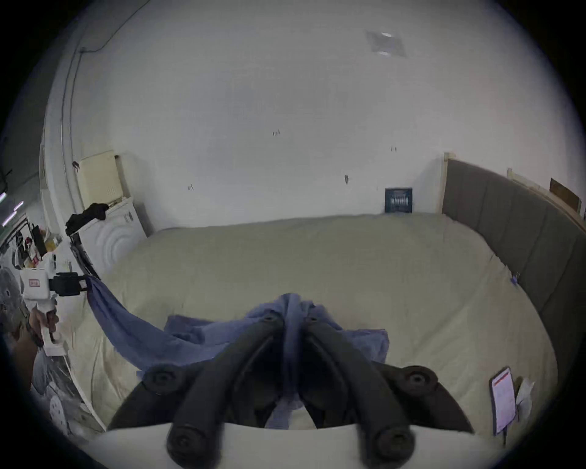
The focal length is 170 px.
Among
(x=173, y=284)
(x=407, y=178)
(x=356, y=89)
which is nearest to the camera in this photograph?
(x=173, y=284)

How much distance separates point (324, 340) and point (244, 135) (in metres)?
0.986

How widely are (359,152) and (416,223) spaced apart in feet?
1.481

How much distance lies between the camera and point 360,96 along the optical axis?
2.099 ft

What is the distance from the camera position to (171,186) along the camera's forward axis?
3.329 ft

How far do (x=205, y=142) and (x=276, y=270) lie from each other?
2.821ft

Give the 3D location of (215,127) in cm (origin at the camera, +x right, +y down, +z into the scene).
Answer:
(-43.9, -60.9, 80.2)

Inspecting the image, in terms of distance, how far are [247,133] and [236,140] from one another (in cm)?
7.9

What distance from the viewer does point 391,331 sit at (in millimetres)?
308

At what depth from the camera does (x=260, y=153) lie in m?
0.856

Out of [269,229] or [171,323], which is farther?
[269,229]

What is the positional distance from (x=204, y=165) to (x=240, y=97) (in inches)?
17.74

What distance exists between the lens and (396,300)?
14.74 inches

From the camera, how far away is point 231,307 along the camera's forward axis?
44.4cm

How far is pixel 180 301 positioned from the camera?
46.7 centimetres

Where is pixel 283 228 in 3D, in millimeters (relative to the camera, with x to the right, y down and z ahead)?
(-47, -31, 844)

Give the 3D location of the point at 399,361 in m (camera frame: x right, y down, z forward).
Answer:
(0.215, 0.254, 0.245)

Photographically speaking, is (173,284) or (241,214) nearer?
(173,284)

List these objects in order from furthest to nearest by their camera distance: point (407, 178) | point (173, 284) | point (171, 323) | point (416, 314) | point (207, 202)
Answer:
point (207, 202)
point (407, 178)
point (173, 284)
point (171, 323)
point (416, 314)

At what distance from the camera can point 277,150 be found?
2.751 feet

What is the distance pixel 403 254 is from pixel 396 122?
0.683 m

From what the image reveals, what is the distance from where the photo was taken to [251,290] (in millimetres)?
498

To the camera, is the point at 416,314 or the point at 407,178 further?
the point at 407,178
